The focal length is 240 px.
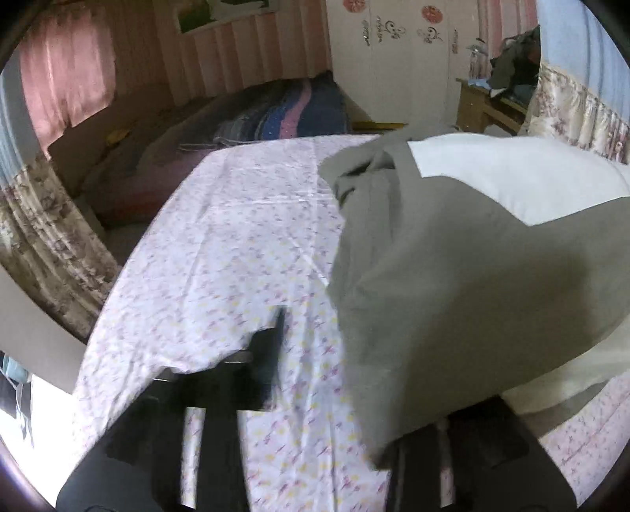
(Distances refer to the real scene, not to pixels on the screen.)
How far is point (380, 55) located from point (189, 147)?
187.6 centimetres

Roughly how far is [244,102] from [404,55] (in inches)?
60.61

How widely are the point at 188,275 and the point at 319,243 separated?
0.119 metres

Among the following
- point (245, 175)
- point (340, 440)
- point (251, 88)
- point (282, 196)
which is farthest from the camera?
point (251, 88)

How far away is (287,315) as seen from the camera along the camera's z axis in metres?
0.163

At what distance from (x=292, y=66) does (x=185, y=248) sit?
292.9 centimetres

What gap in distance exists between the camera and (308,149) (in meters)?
0.338

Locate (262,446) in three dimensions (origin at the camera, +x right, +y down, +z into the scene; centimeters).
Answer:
(-3.0, 10.9, 10.3)

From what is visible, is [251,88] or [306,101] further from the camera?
[251,88]

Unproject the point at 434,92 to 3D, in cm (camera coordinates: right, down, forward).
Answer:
(118.0, -159.4, 182.3)

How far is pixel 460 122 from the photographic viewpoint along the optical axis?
4.994 feet

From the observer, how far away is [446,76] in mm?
1665

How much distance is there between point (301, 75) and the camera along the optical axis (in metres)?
2.294

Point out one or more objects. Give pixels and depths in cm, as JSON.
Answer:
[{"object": "wooden desk", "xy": [485, 106], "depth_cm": 111.9}, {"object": "striped blanket", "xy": [291, 114], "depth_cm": 111.1}, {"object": "white wardrobe", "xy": [393, 59], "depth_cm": 165.3}]

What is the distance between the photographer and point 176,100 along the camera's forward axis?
2396mm

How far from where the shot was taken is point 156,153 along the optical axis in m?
1.153

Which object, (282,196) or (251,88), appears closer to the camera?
(282,196)

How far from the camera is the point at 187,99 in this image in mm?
2416
